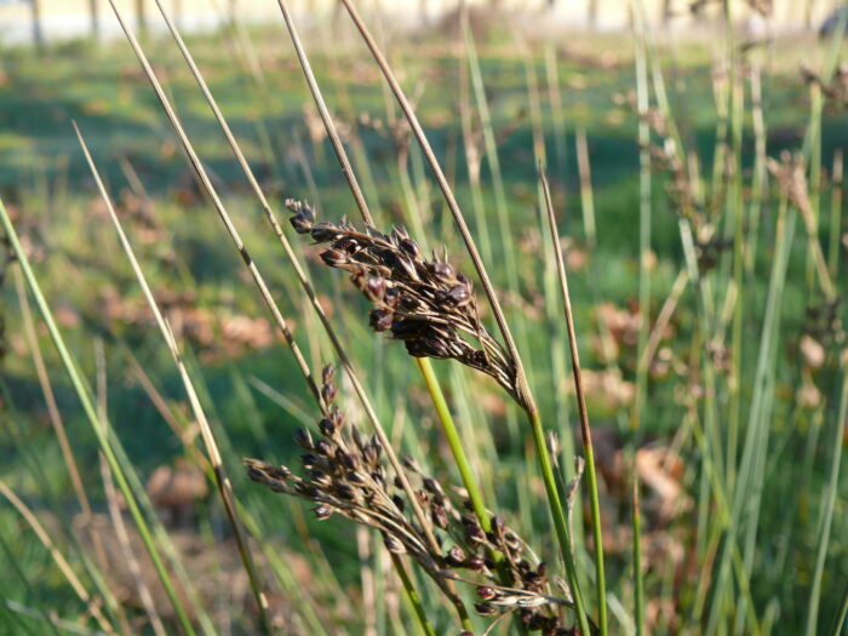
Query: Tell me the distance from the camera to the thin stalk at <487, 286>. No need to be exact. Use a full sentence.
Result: The thin stalk at <487, 286> appears at a camera distance of 243 mm.
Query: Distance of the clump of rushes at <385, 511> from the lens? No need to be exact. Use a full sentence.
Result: Along the camera's viewing axis, the clump of rushes at <385, 511> is 265 mm out.
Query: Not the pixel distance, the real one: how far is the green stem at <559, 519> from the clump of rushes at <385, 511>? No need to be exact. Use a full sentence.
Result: A straight line from the green stem at <559, 519> to the clump of rushes at <385, 511> would be 37 mm long.
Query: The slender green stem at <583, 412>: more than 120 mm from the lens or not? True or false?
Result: True
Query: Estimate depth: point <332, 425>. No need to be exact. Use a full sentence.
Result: Point <332, 425> appears at a camera distance of 262 mm.
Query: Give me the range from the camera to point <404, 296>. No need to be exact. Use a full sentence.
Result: In camera coordinates, point <404, 296> has a depth of 244 mm.
